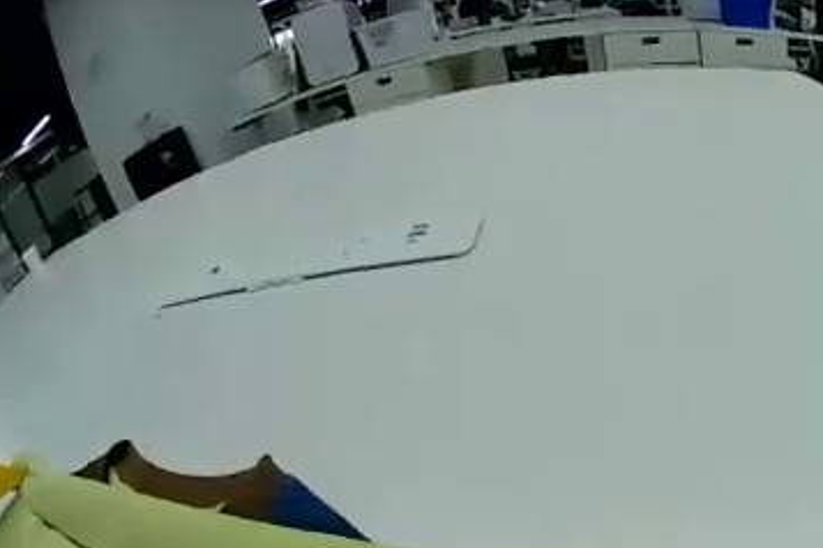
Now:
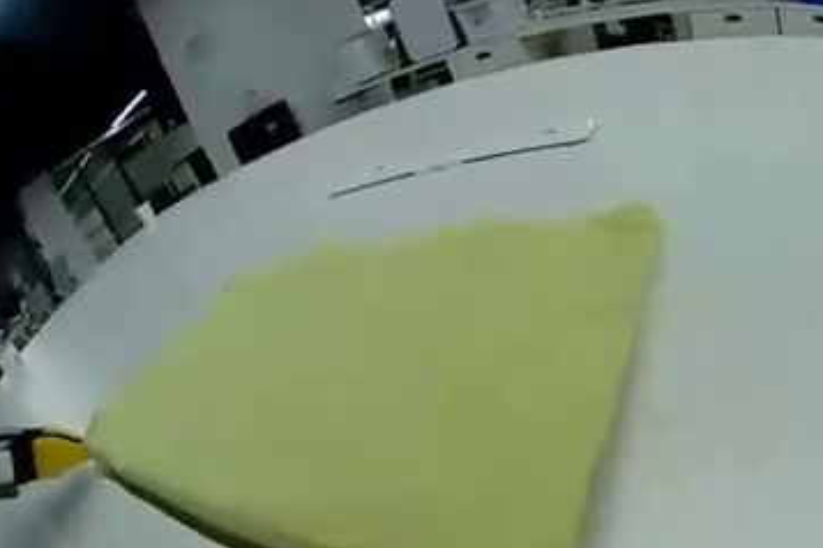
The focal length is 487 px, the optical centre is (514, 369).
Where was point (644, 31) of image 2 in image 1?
[555, 53]
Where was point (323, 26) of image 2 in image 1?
[226, 47]
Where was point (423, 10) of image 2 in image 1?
[324, 30]
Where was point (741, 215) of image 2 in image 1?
[718, 461]
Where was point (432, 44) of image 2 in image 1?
[332, 68]
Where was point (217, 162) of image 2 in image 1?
[115, 192]
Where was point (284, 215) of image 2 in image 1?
[122, 322]
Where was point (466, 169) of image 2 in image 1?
[314, 288]
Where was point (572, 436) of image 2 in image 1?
out of view
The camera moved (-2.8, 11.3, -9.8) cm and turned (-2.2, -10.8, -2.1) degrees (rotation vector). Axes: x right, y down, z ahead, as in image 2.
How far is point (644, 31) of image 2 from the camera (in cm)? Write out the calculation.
In image 1: (555, 53)
Lens distortion: too large to triangulate
Depth by eye ≈ 376.0 cm
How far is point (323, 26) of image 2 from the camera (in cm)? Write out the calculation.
In image 1: (226, 47)
Lens distortion: too large to triangulate
Depth by eye ≈ 234.0 cm
